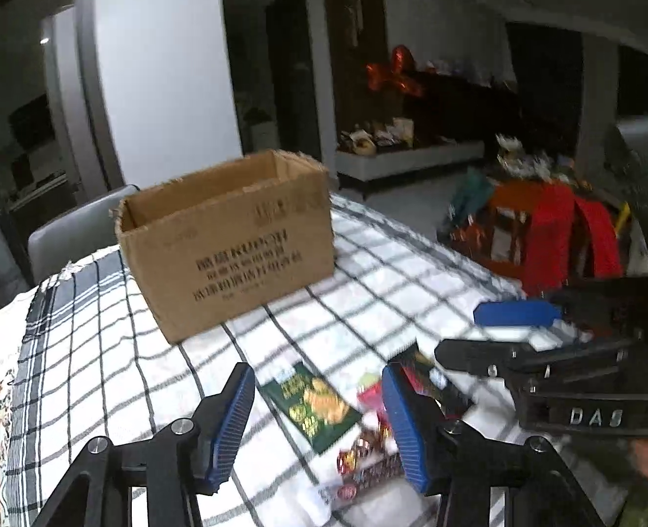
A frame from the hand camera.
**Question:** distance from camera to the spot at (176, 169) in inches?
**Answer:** The spot at (176, 169) sits about 49.8 inches away.

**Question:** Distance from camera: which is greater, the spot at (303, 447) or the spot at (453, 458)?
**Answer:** It would be the spot at (303, 447).

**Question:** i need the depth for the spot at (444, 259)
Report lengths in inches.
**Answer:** Roughly 16.7 inches from the viewpoint.

